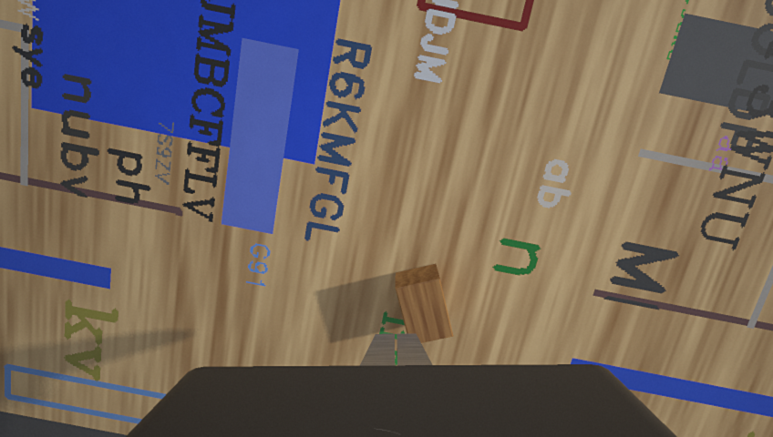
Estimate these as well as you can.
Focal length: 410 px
Operator: How distant is point x=28, y=187 from the gripper fingertips in inches? Just the number.
Robot: 7.7
Operator: fingertips—the block distance in inches? Just the number.
Robot: 1.5
Operator: Aligning with point x=123, y=120. Lateral correction? Vertical correction in inches? Just the number. Use signs: + is left and up.
Robot: +5.0, +3.3
Operator: Looking at this frame, how far are the fingertips from point x=657, y=380 in inches? Just the number.
Robot: 6.1
Operator: What is the forward (approach-axis) distance from the jaw tips to point x=123, y=120 in inches? Just the number.
Robot: 2.1
